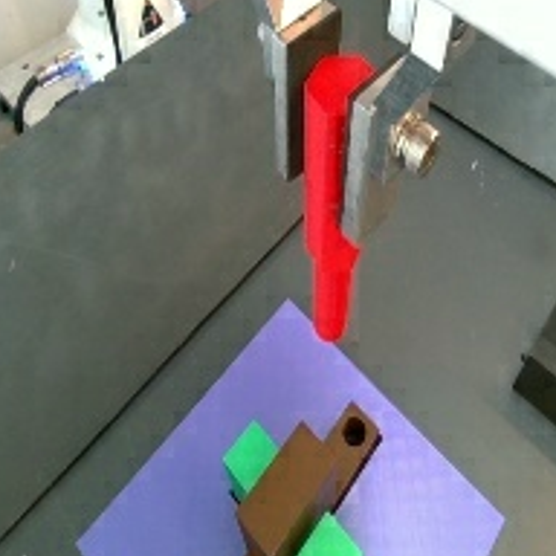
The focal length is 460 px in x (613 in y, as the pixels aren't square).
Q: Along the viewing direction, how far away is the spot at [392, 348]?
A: 47 cm
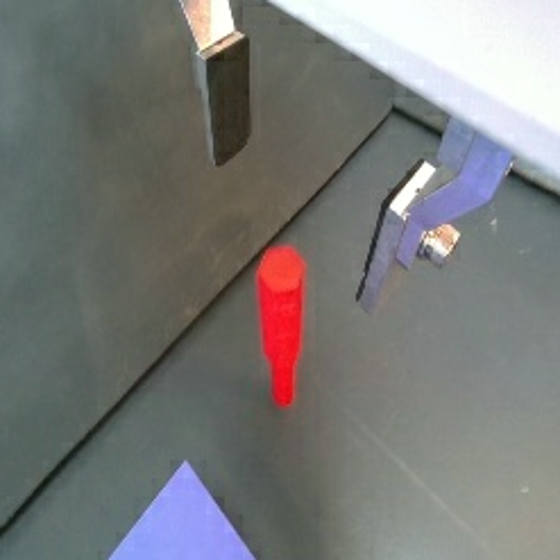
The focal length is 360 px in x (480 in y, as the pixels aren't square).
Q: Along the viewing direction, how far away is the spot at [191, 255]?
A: 26 cm
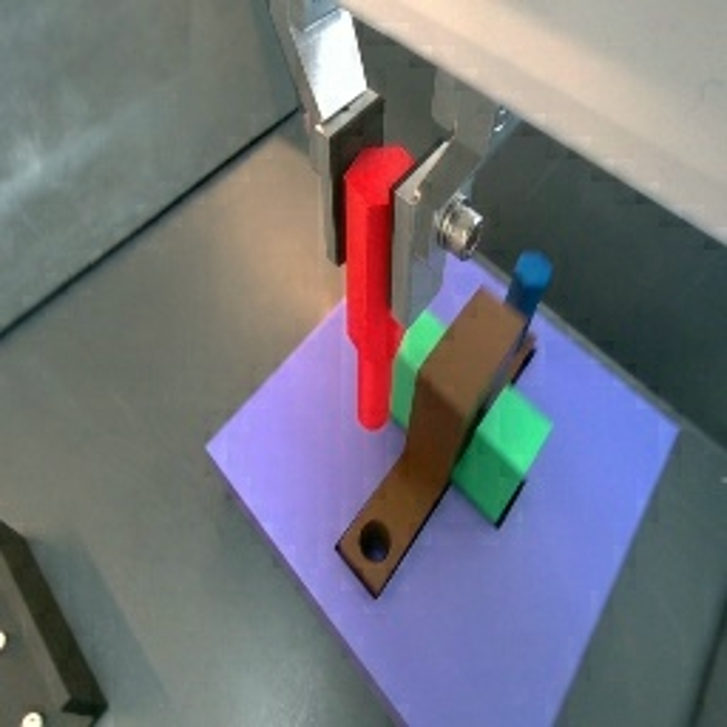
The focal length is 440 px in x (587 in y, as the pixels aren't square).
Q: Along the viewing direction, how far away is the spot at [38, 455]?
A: 35 cm
